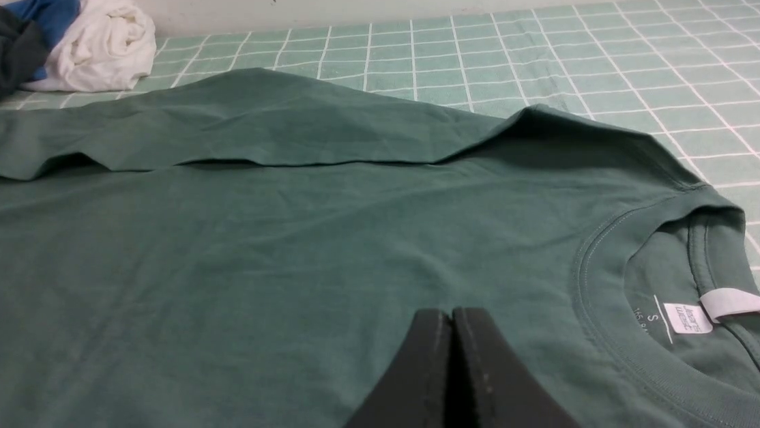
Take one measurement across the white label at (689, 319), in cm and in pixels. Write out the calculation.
Physical span ≈ 2.0 cm
Opposite edges: (668, 318), (709, 320)
Span in pixels = √((709 - 668)² + (320 - 318)²) = 41 px
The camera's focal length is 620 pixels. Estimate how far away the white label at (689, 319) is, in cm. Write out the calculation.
Depth = focal length × physical span / span in pixels = 620 × 2.0 / 41 = 30.2 cm
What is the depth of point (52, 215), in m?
0.433
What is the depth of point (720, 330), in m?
0.310
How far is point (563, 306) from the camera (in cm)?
33.3
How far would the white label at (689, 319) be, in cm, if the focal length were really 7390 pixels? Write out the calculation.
Depth = focal length × physical span / span in pixels = 7390 × 2.0 / 41 = 360.5 cm
